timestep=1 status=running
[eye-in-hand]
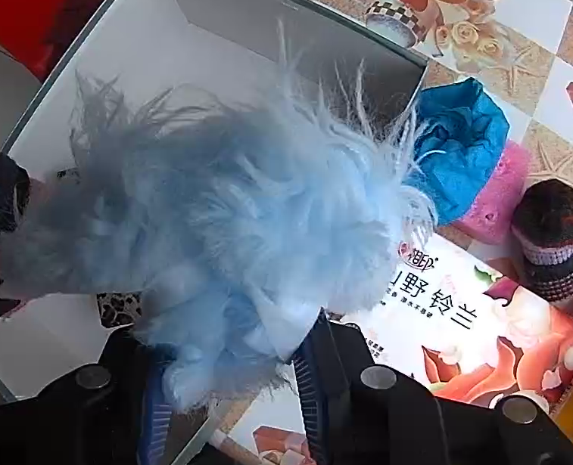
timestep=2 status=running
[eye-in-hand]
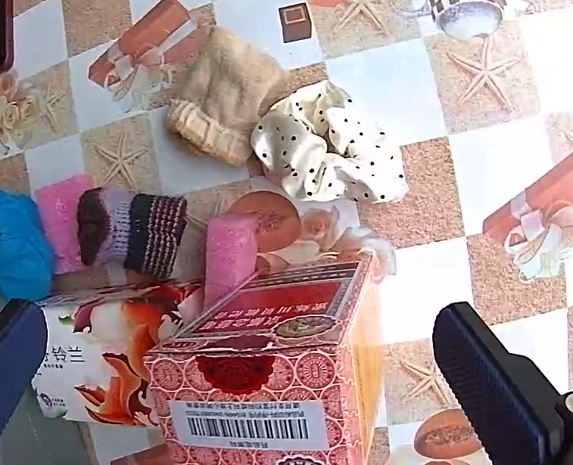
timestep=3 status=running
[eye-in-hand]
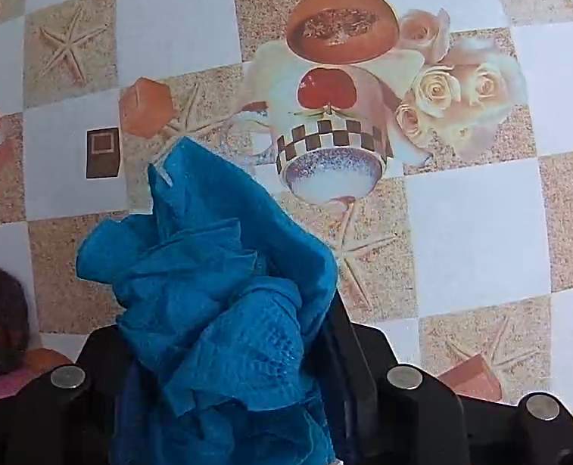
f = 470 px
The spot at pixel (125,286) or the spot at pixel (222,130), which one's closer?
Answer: The nearer one is the spot at pixel (125,286).
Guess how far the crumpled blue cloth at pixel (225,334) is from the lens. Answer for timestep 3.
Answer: The crumpled blue cloth at pixel (225,334) sits about 8.7 cm away.
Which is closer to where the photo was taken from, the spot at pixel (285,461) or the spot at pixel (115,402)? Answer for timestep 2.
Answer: Going with the spot at pixel (285,461).
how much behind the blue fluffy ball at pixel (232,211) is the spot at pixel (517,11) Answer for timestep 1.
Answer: It's 23.9 cm farther away.
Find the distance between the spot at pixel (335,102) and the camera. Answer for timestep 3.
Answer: 20.7 cm from the camera.
